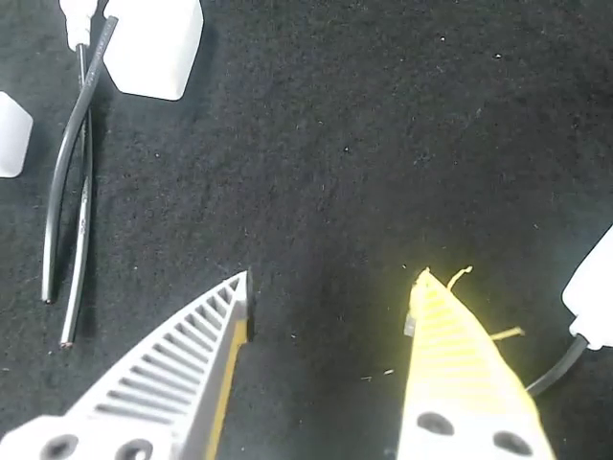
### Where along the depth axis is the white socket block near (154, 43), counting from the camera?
About 19.0 cm

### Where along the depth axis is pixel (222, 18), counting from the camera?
About 22.6 cm

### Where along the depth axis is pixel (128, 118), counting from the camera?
About 20.5 cm

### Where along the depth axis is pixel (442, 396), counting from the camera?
About 8.2 cm

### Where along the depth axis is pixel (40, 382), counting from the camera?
About 16.6 cm

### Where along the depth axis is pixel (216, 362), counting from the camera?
About 9.5 cm

